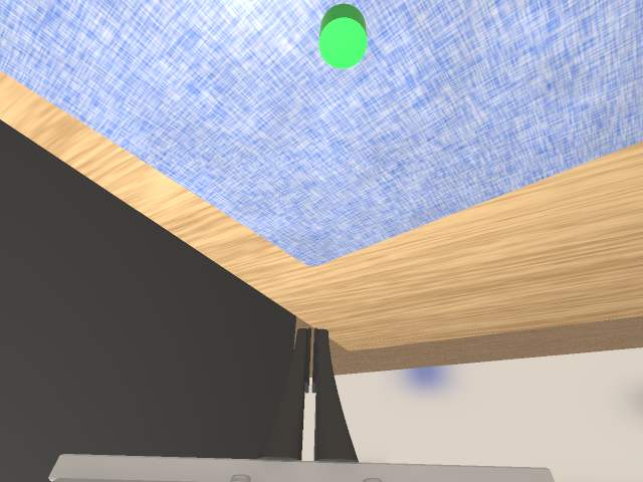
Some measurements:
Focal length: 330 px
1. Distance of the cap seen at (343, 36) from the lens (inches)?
approximately 8.7 inches
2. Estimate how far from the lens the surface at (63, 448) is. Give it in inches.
approximately 17.5 inches
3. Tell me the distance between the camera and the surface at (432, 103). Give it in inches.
approximately 11.2 inches
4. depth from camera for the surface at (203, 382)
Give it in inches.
approximately 26.3 inches
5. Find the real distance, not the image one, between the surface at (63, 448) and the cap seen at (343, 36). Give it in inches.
approximately 23.4 inches
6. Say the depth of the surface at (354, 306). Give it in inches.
approximately 25.3 inches
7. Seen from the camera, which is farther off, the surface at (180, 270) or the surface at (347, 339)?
the surface at (347, 339)
